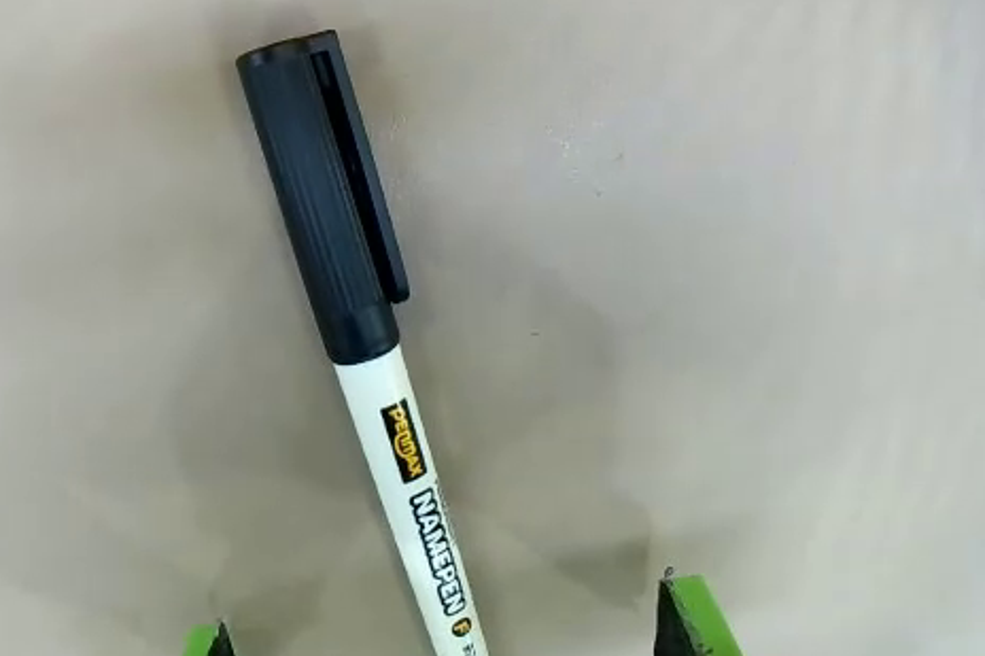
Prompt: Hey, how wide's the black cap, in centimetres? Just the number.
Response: 1.5

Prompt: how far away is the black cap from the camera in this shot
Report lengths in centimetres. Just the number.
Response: 10.6

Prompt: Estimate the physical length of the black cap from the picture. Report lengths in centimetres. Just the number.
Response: 5.1

